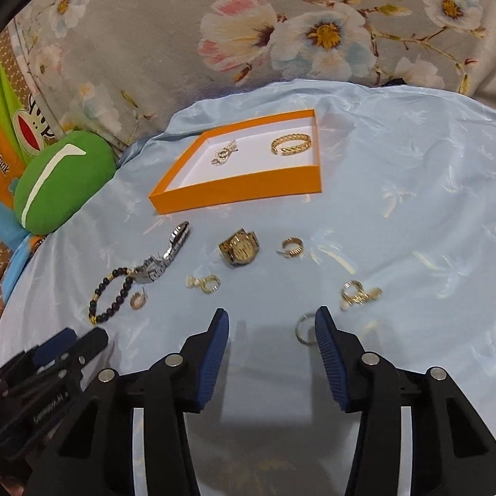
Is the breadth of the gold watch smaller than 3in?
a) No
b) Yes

b) Yes

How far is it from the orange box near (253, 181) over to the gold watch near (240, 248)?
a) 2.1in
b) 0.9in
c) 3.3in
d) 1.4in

c) 3.3in

